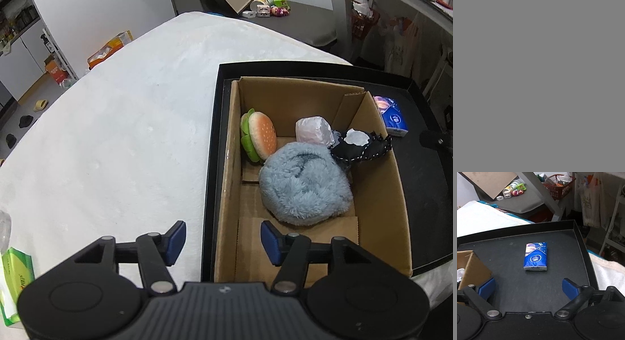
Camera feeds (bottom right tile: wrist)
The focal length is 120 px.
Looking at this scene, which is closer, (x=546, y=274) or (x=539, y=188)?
(x=546, y=274)

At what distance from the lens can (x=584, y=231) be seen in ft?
2.08

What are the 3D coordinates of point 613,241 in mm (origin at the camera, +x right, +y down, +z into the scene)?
(381, -69, 534)

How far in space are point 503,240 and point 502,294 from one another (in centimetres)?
16.5

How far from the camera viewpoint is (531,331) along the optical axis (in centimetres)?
4.6

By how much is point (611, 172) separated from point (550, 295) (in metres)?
0.27

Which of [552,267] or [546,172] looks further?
[546,172]

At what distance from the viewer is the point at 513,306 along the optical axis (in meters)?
0.22

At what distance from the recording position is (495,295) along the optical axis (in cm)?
23.5

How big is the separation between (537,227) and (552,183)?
310mm

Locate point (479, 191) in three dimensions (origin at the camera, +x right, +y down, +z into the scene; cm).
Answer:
(-38.6, -41.3, 60.2)

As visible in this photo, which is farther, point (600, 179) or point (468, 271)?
point (600, 179)

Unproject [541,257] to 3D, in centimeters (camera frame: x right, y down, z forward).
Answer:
(0.1, 0.2, 26.1)

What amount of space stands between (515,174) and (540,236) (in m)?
0.70

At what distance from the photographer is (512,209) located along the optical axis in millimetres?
516

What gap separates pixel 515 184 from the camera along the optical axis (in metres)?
0.69

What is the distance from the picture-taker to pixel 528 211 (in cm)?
49.8

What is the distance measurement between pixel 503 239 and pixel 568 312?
31.8 cm

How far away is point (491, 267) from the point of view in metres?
0.28

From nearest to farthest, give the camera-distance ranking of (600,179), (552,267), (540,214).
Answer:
(552,267) < (600,179) < (540,214)

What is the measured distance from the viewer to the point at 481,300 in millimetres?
66

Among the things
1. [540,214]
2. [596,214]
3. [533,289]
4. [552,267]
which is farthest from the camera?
[540,214]

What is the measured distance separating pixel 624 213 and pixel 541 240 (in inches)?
22.83
